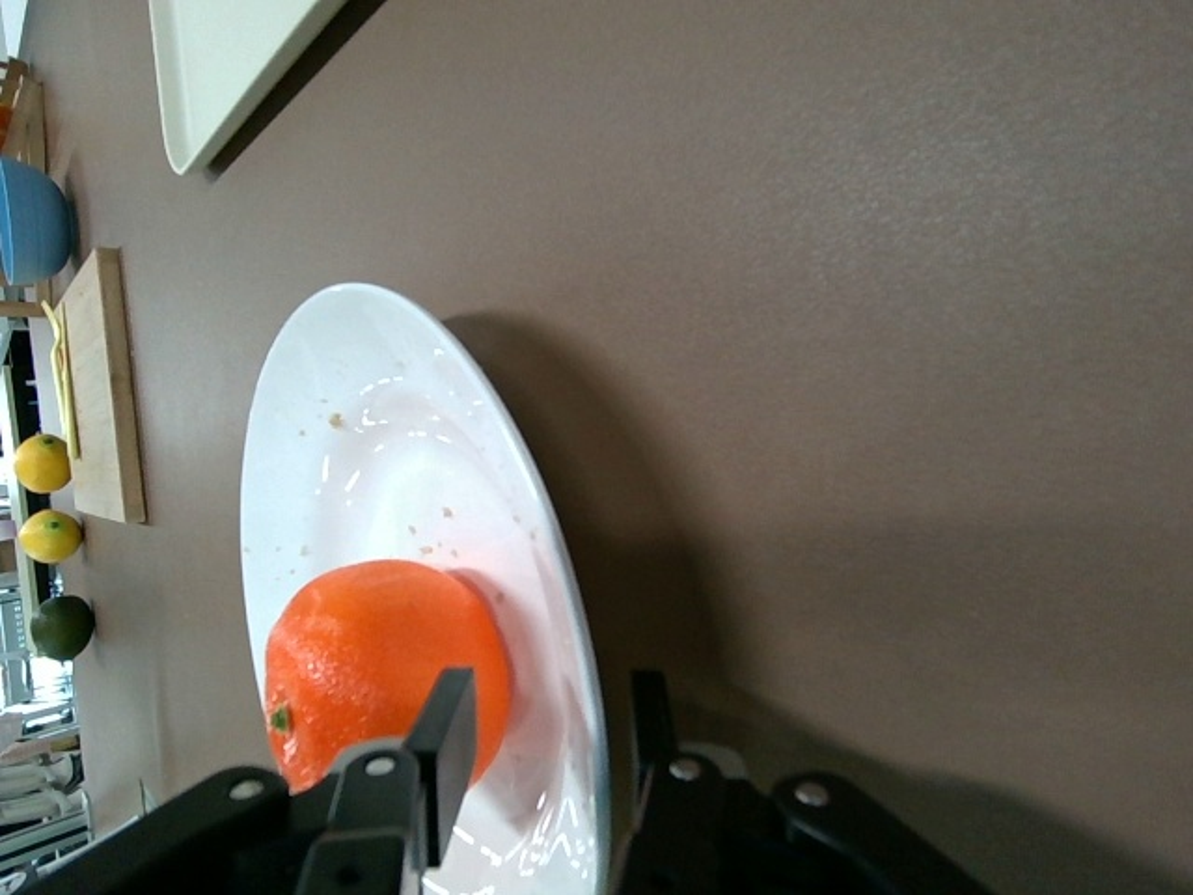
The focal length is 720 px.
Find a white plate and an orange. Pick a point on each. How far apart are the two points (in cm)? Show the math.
White plate: at (383, 446), depth ≈ 24.6 cm
Orange: at (362, 642), depth ≈ 18.6 cm
Difference in the image plane ≈ 5.3 cm
Depth difference = 24.6 - 18.6 = 6.0 cm
Distance = √(difference in the image plane² + depth difference²) = √(5.3² + 6.0²) = 8.0 cm
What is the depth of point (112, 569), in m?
0.799
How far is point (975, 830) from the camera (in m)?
0.123
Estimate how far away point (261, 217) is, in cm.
35.1
